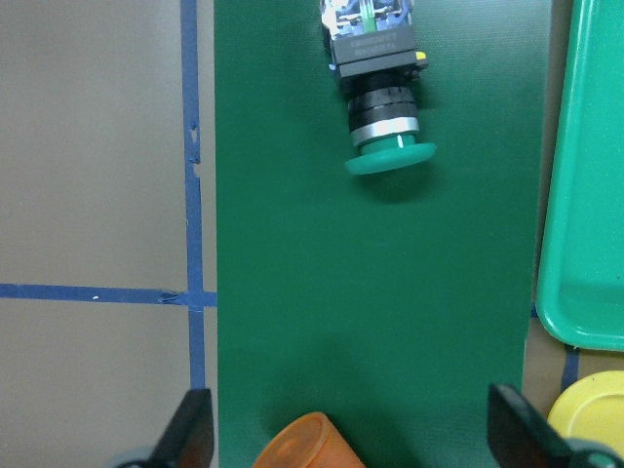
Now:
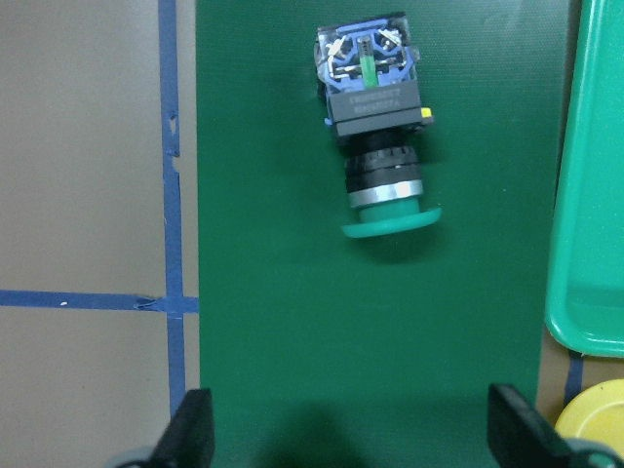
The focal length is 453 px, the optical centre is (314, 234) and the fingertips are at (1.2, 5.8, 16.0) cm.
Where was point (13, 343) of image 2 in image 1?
[50, 335]
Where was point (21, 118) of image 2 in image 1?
[58, 130]
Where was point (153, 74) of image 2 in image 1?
[176, 89]
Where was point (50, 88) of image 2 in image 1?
[83, 103]
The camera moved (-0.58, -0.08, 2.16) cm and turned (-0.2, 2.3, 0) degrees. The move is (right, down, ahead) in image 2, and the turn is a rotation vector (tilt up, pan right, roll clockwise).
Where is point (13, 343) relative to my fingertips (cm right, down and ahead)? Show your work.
In image 1: (50, 335)
Lens distortion: small, but the parallax is too slight for a reliable depth
Depth ≈ 27.8 cm
Right of the camera = (x - centre x) * depth / focal length = (13 - 314) * 27.8 / 453 = -18.5 cm
Down from the camera = (y - centre y) * depth / focal length = (343 - 234) * 27.8 / 453 = 6.7 cm
Offset = (right, down, depth) - fingertips = (-18.5, 6.7, 27.8) - (1.2, 5.8, 16.0) = (-19.7, 0.9, 11.8) cm
Would closing now pinch that exact spot? no
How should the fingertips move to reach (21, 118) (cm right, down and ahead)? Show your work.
In image 1: (58, 130)
Lens distortion: small, but the parallax is too slight for a reliable depth
Depth ≈ 26.1 cm
Right of the camera = (x - centre x) * depth / focal length = (21 - 314) * 26.1 / 453 = -16.9 cm
Down from the camera = (y - centre y) * depth / focal length = (118 - 234) * 26.1 / 453 = -6.7 cm
Offset = (right, down, depth) - fingertips = (-16.9, -6.7, 26.1) - (1.2, 5.8, 16.0) = (-18.1, -12.5, 10.1) cm
Would closing now pinch that exact spot? no
